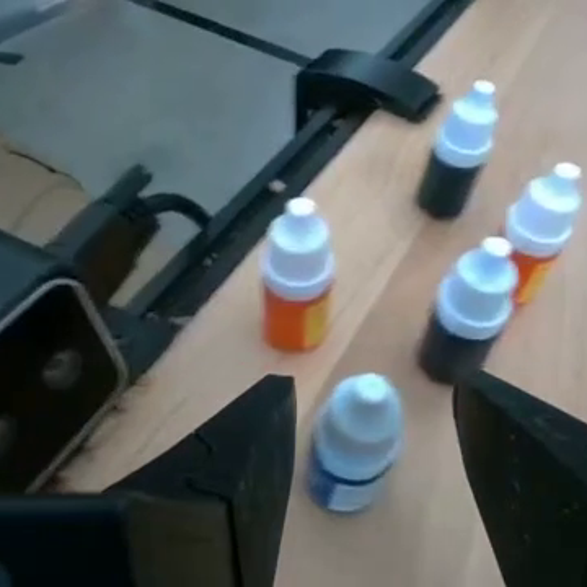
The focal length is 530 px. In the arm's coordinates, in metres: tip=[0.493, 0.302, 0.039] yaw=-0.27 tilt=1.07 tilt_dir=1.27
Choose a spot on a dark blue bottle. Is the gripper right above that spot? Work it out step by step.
Dark blue bottle: pixel (353, 444)
Spot straight below the gripper: (377, 384)
Offset right in the picture: about -0.006 m
Offset up in the picture: about -0.012 m
Picture right, in the arm's axes = (cos(yaw), sin(yaw)) = (cos(-0.27), sin(-0.27)) = (0.964, -0.267)
Picture up, in the arm's axes = (-sin(yaw), cos(yaw)) = (0.267, 0.964)
Move = offset right * picture right + offset up * picture up = -0.006 * (0.964, -0.267) + (-0.012) * (0.267, 0.964) = (-0.009, -0.010) m
Target = tip + move = (0.493, 0.302) + (-0.009, -0.010) = (0.484, 0.292) m
Distance to move = sqrt((-0.009)^2 + (-0.010)^2) = 0.013 m
Lined up (within 0.02 m)? 0.013 < 0.02, so yes
